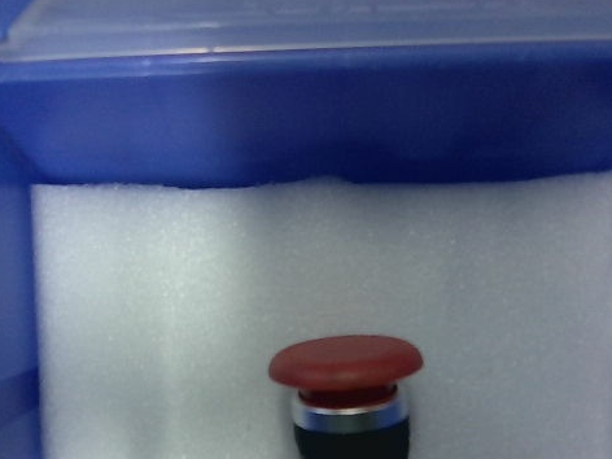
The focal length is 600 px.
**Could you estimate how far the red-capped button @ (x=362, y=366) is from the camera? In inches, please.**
It's roughly 5.5 inches from the lens.

